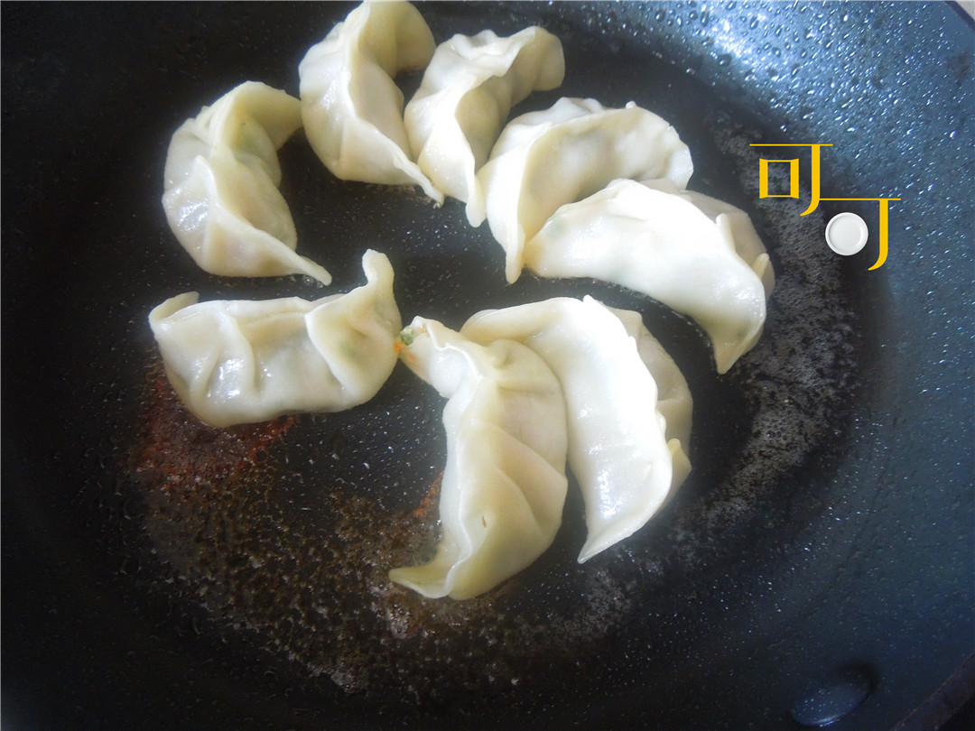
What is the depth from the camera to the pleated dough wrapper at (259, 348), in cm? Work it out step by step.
Opposite edges: (165, 372), (400, 317)
Real span across the view ≈ 6.7 cm
Span in pixels = √((400 − 165)² + (372 − 317)²) = 241 px
Focal length ≈ 700 px
Depth = focal length × real span / span in pixels = 700 × 6.7 / 241 = 19.5 cm
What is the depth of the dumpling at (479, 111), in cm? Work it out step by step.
Opposite edges: (538, 26), (443, 193)
Real span across the view ≈ 6.5 cm
Span in pixels = √((538 − 443)² + (193 − 26)²) = 192 px
Depth = focal length × real span / span in pixels = 700 × 6.5 / 192 = 23.7 cm
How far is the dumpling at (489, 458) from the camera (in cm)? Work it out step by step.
Opposite edges: (447, 327), (435, 598)
Real span across the view ≈ 7.0 cm
Span in pixels = √((447 − 435)² + (598 − 327)²) = 271 px
Depth = focal length × real span / span in pixels = 700 × 7.0 / 271 = 18.1 cm
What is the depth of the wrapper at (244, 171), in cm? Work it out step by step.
Opposite edges: (249, 81), (249, 276)
Real span across the view ≈ 6.2 cm
Span in pixels = 276 − 81 = 195 px
Depth = focal length × real span / span in pixels = 700 × 6.2 / 195 = 22.3 cm
